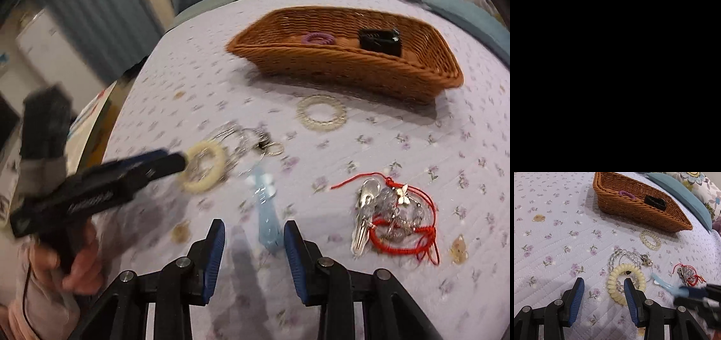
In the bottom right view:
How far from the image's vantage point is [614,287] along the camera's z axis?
0.445 ft

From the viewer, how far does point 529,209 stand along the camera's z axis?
146 mm

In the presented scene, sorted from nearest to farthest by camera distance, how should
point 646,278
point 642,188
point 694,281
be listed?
1. point 646,278
2. point 694,281
3. point 642,188

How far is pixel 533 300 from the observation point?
8.8 centimetres

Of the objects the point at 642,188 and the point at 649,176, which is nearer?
the point at 642,188

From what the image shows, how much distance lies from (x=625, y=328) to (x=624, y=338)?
13 millimetres

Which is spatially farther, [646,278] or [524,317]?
[646,278]

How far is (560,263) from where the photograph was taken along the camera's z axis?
12.6 cm

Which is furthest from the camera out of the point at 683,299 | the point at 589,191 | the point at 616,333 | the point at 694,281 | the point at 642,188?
the point at 642,188

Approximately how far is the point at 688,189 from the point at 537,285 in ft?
3.610

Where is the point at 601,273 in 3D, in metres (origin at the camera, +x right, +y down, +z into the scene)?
(-0.021, 0.024, 0.145)

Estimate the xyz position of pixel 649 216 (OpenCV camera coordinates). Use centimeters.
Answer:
(7.4, -8.9, 23.9)

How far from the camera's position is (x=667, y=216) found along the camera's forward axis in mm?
222

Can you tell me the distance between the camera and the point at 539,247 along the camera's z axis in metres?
0.123

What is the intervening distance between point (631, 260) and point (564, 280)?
0.107 m

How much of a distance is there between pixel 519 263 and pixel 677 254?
31.3 cm

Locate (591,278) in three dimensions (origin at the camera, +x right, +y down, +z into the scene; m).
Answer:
(-0.032, 0.028, 0.135)

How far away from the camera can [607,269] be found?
6.03 inches

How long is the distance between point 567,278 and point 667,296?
0.156m

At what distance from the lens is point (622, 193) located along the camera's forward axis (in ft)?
0.943

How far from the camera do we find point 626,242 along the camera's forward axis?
0.202m

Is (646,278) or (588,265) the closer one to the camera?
(588,265)

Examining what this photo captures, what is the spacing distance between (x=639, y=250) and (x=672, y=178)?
2.788 ft
